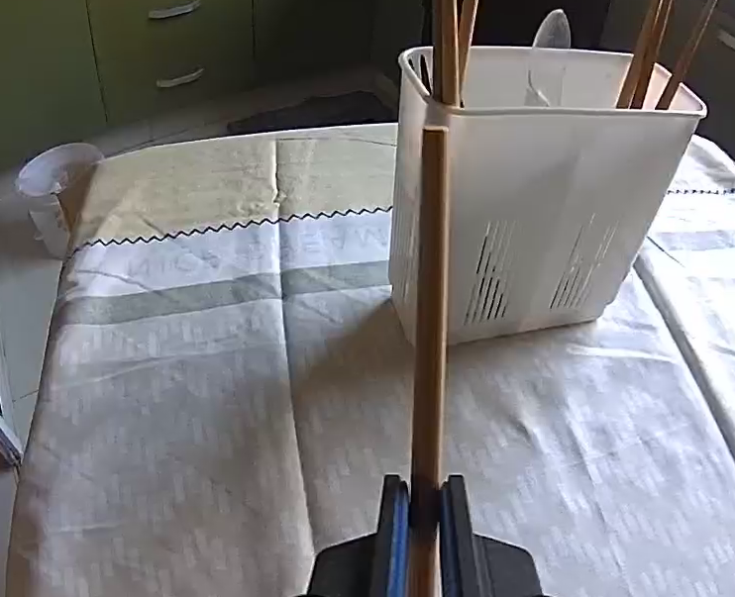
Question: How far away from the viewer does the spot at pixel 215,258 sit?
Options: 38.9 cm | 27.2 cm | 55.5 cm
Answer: 38.9 cm

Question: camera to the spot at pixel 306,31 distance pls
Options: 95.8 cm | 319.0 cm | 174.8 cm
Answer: 174.8 cm

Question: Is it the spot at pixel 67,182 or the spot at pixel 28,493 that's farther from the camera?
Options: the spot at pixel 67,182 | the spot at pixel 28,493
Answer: the spot at pixel 67,182

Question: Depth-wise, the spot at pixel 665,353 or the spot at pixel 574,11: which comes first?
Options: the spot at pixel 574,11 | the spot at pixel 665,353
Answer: the spot at pixel 665,353

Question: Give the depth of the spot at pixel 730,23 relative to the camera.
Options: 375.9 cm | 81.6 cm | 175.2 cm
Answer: 81.6 cm

